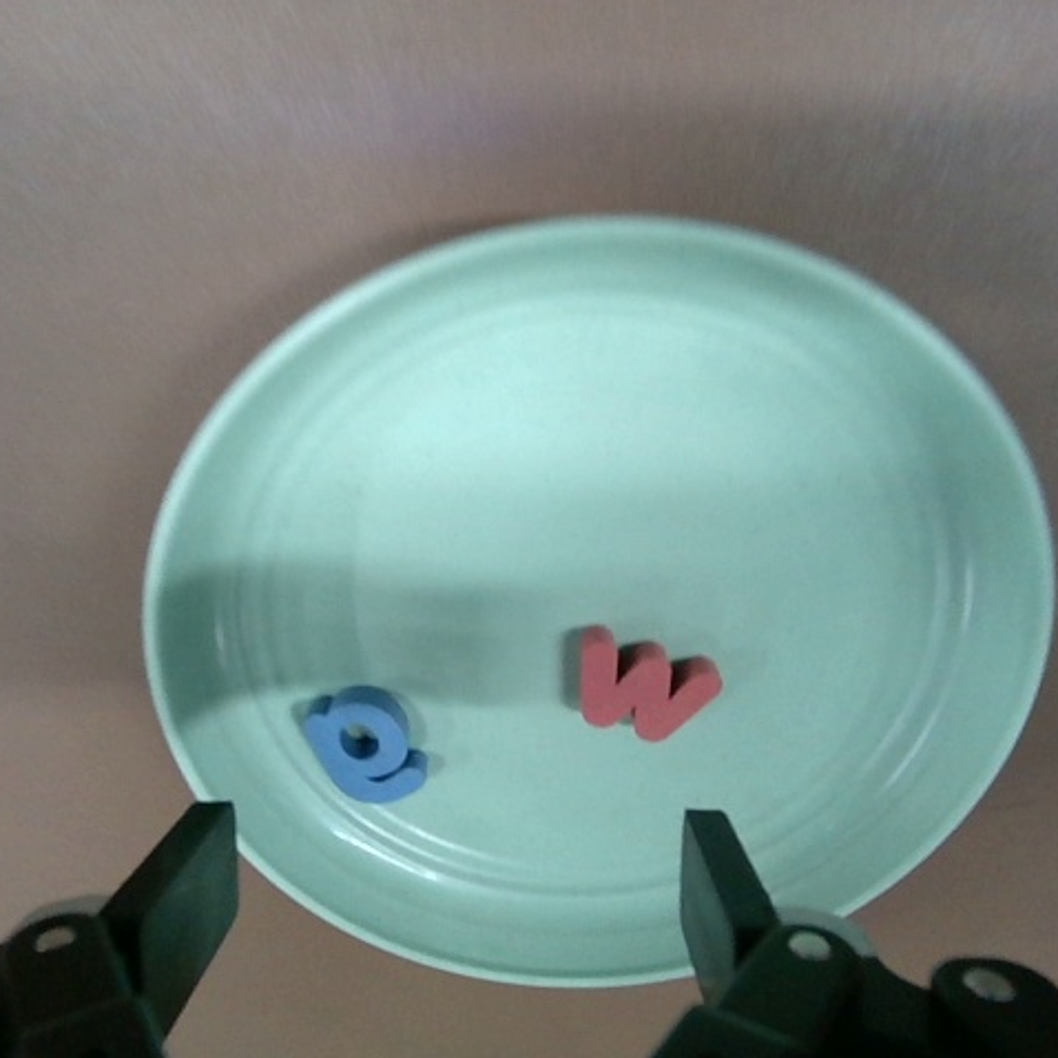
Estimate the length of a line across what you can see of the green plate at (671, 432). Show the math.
True size ≈ 19.3 cm
Edge pixels: (177, 756), (1014, 437)
Size in pixels = √((1014 − 177)² + (756 − 437)²) = 896 px
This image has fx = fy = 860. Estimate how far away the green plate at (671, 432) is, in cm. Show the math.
Depth = focal length × true size ÷ size in pixels = 860 × 19.3 ÷ 896 = 18.5 cm
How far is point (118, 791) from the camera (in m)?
0.243
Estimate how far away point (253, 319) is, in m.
0.185
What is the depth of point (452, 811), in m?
0.236
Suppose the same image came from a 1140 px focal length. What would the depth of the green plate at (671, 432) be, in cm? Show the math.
Depth = focal length × true size ÷ size in pixels = 1140 × 19.3 ÷ 896 = 24.6 cm
